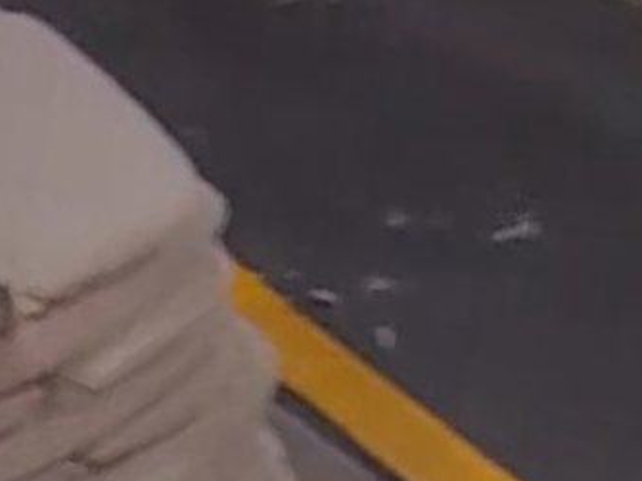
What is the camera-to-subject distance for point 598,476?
94.03 inches

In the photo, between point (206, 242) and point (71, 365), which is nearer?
point (71, 365)

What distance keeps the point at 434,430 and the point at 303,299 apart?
0.342 metres

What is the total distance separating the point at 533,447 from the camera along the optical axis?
95.66 inches

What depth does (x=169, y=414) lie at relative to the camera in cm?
143.9

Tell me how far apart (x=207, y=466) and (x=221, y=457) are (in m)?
0.022

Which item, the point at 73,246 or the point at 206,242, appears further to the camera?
the point at 206,242

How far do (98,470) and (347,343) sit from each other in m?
1.033

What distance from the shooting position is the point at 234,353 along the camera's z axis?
1530 mm

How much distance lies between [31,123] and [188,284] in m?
0.222

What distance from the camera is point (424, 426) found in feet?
6.846

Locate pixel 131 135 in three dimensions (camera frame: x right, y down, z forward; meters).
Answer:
(-0.187, -0.104, 1.402)

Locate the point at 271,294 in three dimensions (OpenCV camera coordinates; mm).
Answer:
(-79, 85, 2262)

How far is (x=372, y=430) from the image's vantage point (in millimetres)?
2068

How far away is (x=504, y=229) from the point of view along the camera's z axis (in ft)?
7.935

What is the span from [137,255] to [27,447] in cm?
20.4

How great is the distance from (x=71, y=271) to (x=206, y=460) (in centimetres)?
29.9

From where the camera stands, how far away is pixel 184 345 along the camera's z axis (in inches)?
56.48

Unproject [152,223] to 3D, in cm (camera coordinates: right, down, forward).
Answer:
(-15.9, -1.6, 133.7)

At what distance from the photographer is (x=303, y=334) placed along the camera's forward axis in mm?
2218
